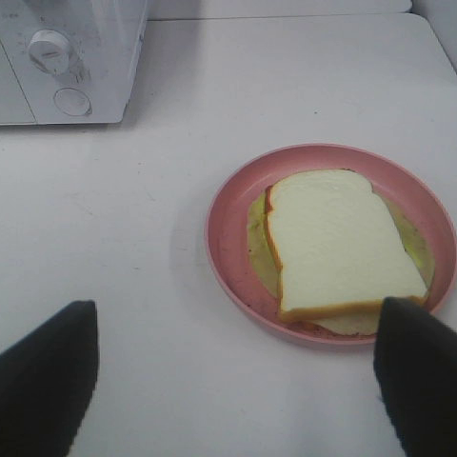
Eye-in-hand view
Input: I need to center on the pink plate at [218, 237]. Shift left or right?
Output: Left, that's it.
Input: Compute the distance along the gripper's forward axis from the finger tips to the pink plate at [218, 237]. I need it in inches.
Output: About 11.2 inches, forward only.
